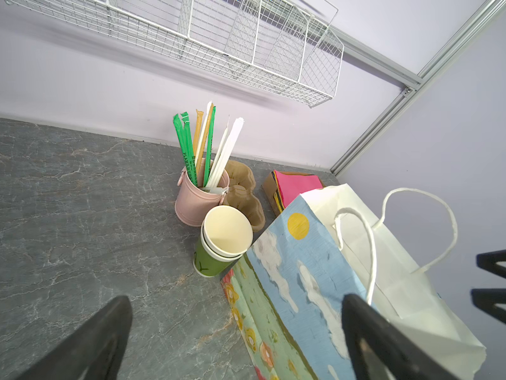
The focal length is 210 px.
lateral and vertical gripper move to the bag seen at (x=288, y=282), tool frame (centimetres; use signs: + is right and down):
[7.5, 13.8]
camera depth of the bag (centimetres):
27.5
